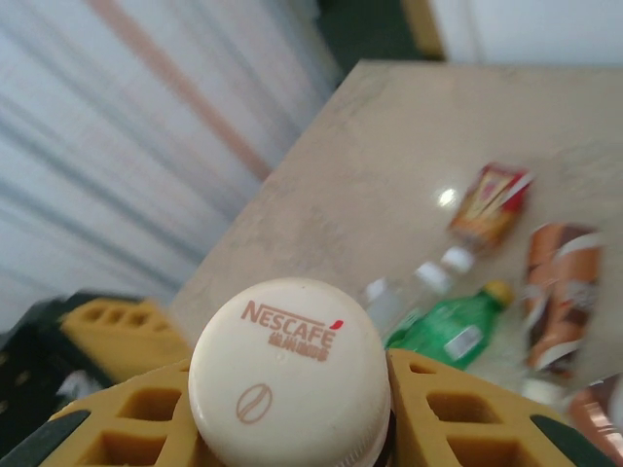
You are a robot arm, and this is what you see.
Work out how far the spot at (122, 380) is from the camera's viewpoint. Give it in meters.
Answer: 0.209
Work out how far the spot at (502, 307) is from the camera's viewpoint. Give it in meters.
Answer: 0.384
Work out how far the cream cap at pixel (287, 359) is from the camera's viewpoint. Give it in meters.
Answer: 0.061
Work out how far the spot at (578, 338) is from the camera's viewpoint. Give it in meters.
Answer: 0.329
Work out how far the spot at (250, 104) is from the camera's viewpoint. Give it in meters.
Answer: 0.748
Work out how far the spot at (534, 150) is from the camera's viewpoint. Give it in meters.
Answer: 0.483
